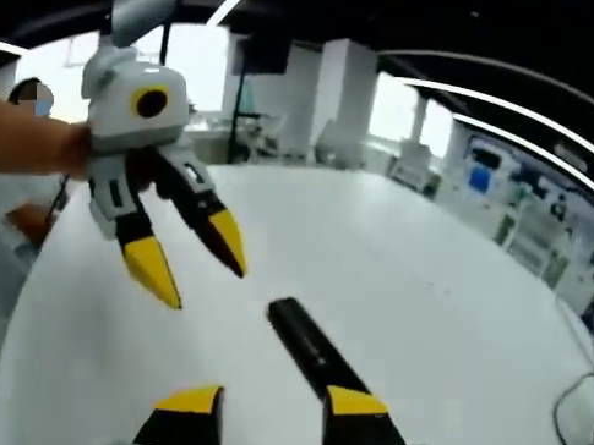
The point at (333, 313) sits 29 cm from the camera.
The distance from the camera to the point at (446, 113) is 470 cm.
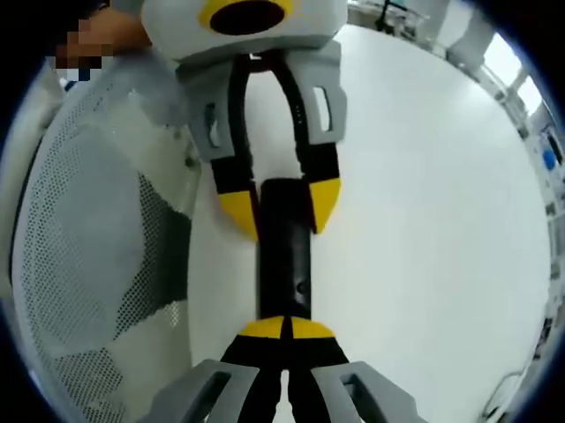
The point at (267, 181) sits 15 cm from the camera.
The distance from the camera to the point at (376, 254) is 15 cm.
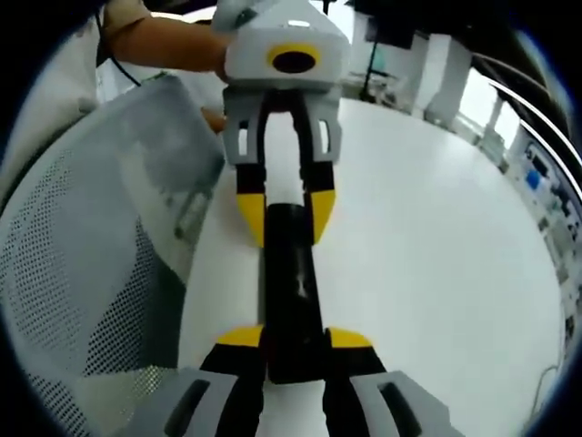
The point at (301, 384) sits 10 cm from the camera.
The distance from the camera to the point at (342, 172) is 25 cm.
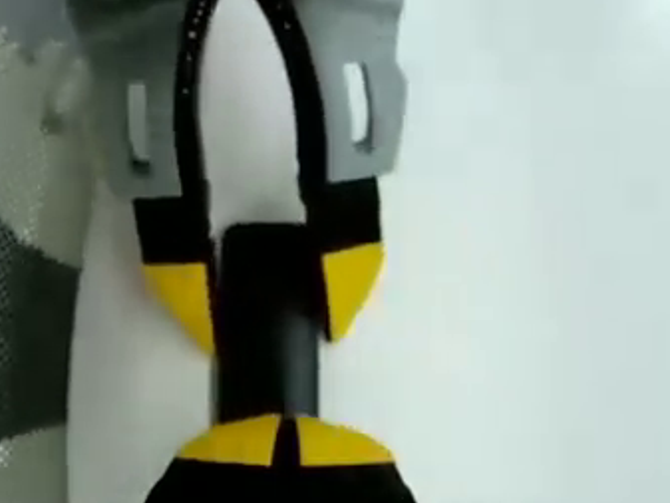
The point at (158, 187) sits 11 cm from the camera.
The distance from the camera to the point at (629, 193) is 22 cm.
